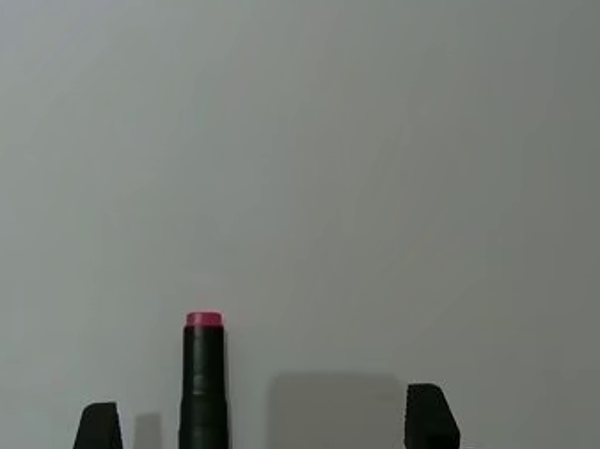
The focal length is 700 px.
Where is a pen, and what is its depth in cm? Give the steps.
Pixel: (201, 432)
Endpoints: (178, 441), (229, 441)
Span in pixels = 229 - 178 = 51 px
Real span ≈ 1.6 cm
Distance from the camera = focal length * real span / span in pixels = 700 * 1.6 / 51 = 22.0 cm
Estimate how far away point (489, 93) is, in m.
0.30
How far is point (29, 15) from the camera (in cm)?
28.9
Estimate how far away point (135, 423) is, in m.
0.23
